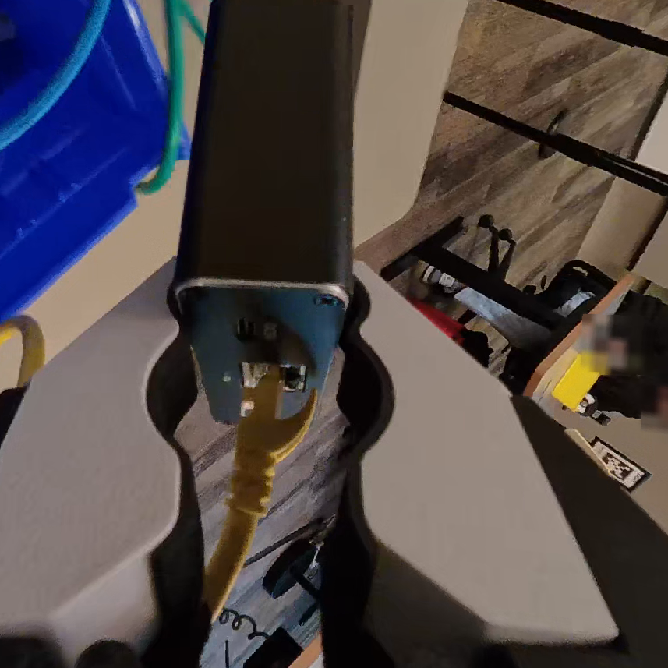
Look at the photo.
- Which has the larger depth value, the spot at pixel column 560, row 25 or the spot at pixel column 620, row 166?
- The spot at pixel column 560, row 25
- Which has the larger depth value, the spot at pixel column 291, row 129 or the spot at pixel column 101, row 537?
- The spot at pixel column 291, row 129
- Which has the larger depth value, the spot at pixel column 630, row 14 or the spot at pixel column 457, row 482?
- The spot at pixel column 630, row 14
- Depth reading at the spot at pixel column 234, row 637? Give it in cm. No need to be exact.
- About 311 centimeters
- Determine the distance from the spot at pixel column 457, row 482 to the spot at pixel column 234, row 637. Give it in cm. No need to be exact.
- About 342 centimeters
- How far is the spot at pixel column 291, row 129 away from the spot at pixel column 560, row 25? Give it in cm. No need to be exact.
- About 290 centimeters
